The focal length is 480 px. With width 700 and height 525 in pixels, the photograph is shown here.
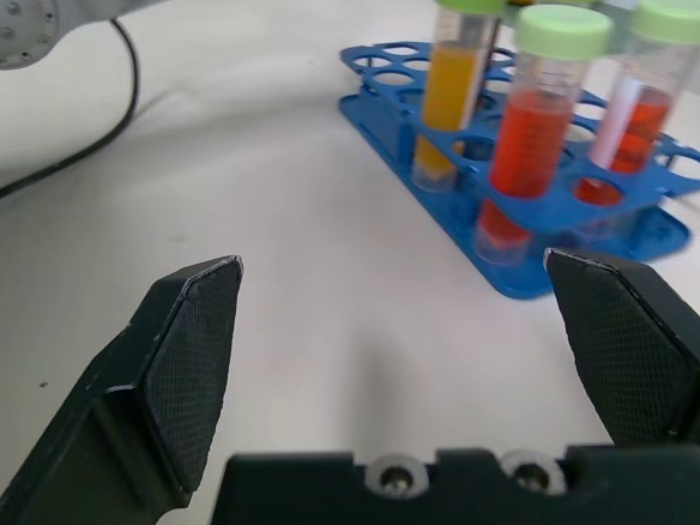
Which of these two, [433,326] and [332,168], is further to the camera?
[332,168]

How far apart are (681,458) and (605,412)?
0.034 meters

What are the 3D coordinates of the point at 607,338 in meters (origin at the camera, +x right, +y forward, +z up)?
(0.044, 0.079, -0.013)

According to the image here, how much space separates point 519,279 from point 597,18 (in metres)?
0.113

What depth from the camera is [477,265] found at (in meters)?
0.235

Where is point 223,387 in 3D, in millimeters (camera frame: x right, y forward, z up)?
(-24, 89, -24)

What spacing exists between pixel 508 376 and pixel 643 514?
0.500 feet

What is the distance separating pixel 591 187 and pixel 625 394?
0.177 metres

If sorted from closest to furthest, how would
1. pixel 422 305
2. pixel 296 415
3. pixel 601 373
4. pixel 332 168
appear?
pixel 601 373 < pixel 296 415 < pixel 422 305 < pixel 332 168

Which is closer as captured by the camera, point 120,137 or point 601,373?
point 601,373

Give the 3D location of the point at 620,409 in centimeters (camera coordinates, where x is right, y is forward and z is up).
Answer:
(4.4, 7.6, -2.4)

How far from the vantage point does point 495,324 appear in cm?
21.1

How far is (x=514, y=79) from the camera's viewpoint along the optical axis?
0.182 metres

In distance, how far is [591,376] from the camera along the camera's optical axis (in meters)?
0.085

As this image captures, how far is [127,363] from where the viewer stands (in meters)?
0.063

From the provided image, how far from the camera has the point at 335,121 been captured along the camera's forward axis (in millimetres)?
357

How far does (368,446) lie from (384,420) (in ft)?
0.039

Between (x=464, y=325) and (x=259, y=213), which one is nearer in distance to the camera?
(x=464, y=325)

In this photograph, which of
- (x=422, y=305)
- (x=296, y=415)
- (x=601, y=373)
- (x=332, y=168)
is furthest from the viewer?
(x=332, y=168)

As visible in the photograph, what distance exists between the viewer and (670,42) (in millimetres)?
183

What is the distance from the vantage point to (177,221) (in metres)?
0.262

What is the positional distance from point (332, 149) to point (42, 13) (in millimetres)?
175

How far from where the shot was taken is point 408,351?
0.198m
